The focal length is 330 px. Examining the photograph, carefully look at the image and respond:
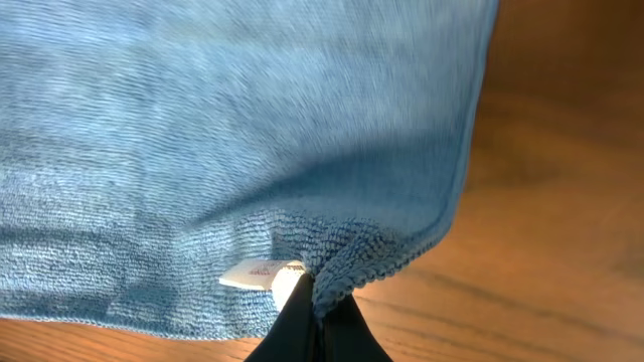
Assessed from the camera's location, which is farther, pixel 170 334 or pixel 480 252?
pixel 170 334

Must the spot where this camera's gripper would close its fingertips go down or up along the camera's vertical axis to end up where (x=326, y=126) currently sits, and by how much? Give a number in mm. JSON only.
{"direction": "up", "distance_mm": 58}

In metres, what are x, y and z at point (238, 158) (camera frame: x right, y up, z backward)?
(-0.038, 0.010, -0.153)

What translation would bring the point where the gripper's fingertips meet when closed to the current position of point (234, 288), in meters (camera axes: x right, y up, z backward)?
(-0.043, -0.021, -0.071)

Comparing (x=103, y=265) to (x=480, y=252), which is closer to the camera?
(x=480, y=252)

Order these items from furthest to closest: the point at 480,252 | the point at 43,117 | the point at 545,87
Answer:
the point at 43,117 > the point at 480,252 > the point at 545,87

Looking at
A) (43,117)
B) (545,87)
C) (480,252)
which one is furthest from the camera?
(43,117)

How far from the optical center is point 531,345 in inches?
5.94

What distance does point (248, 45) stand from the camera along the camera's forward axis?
0.462 feet

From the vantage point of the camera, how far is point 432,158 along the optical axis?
0.14 metres

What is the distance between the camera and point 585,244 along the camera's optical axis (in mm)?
136

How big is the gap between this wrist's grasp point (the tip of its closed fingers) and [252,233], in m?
0.07

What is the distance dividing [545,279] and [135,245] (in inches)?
7.91

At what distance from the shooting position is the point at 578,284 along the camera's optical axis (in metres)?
0.14

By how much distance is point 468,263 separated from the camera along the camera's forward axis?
0.484ft

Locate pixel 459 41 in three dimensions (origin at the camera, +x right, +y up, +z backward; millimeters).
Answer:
(54, 53, -125)

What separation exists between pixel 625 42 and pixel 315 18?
11.4cm

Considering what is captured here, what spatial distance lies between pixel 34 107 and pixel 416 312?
219 millimetres

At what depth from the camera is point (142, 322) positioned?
0.572 feet

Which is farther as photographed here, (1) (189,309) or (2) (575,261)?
(1) (189,309)

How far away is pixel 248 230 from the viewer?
0.16m

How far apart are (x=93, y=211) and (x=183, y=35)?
4.15 inches

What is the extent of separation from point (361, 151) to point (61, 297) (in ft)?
0.60

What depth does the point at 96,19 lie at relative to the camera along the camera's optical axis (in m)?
0.15

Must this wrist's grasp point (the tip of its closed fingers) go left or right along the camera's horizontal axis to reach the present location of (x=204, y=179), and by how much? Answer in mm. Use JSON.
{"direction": "left", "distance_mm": 56}

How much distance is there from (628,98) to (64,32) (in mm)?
244

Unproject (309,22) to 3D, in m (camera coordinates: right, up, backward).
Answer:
(-0.004, 0.065, -0.134)
